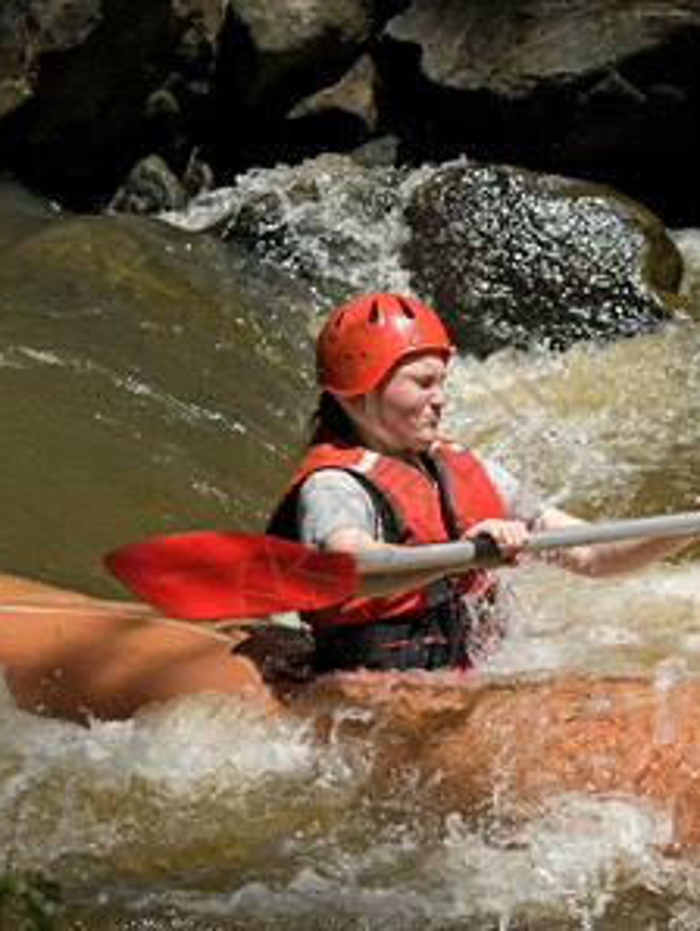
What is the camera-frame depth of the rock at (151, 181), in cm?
1610.9
